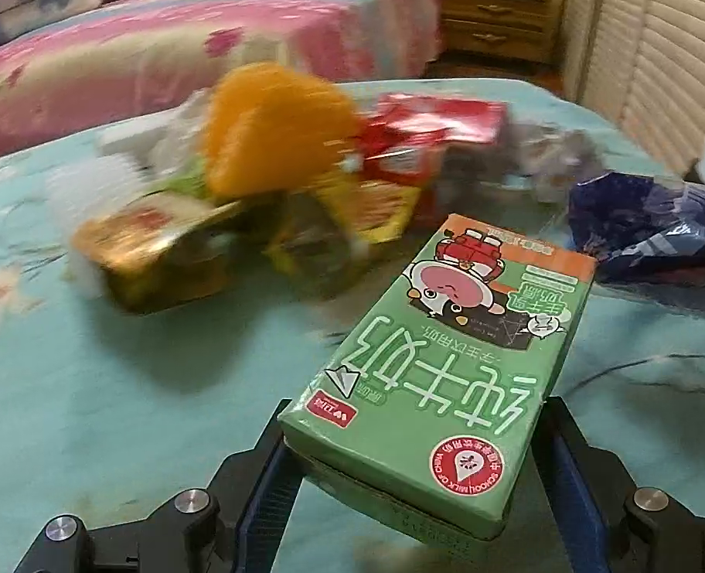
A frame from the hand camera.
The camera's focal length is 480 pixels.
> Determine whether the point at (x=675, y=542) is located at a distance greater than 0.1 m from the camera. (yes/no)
No
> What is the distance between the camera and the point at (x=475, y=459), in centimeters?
8.3 cm
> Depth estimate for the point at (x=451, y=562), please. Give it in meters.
0.135 m
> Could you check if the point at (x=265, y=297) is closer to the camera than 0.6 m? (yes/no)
Yes
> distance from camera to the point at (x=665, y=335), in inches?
8.0 in
